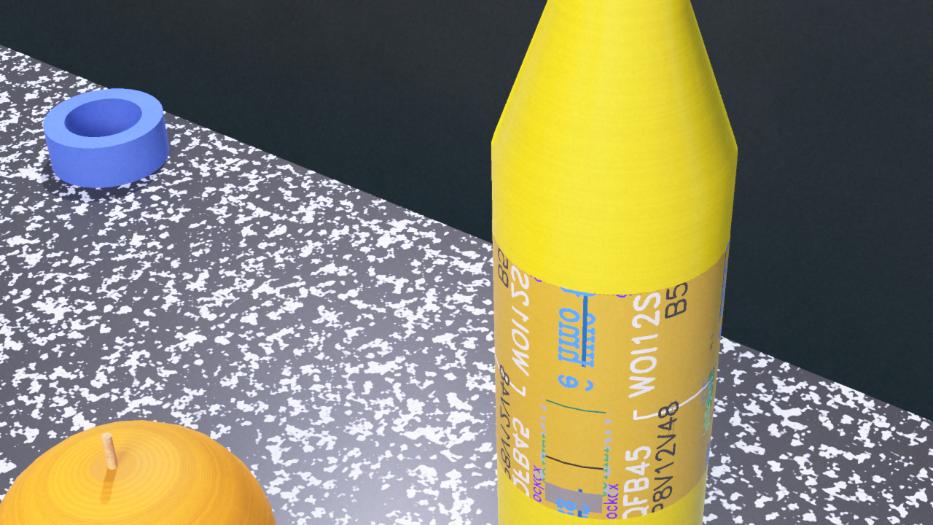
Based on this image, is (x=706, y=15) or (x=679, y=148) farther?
(x=706, y=15)

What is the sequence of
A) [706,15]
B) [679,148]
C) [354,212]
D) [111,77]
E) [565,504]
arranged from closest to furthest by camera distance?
[679,148] < [565,504] < [354,212] < [706,15] < [111,77]

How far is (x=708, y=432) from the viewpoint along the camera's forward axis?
399 millimetres

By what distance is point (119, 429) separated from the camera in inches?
15.17

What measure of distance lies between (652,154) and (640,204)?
12 millimetres

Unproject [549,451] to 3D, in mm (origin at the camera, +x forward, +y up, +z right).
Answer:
(386, -49, 22)

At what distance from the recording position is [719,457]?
470 mm

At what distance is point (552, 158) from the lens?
1.111 ft

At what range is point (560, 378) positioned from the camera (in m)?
0.37

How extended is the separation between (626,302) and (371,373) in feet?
0.57

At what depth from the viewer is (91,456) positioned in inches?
14.76

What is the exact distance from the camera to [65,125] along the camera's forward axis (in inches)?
24.35

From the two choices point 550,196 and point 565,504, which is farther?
point 565,504

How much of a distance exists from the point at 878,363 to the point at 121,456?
1.976ft

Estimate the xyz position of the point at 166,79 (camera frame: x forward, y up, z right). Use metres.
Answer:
(1.174, 0.145, -0.238)

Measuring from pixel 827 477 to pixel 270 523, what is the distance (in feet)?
0.59

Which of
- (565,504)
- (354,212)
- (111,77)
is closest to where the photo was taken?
(565,504)

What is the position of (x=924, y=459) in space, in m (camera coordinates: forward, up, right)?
(0.467, -0.062, 0.145)

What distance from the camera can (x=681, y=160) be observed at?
0.34m

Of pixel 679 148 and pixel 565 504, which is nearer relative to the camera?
pixel 679 148

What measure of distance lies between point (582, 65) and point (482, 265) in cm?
23.3

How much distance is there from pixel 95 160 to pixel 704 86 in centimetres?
33.3

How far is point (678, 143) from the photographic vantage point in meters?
0.34
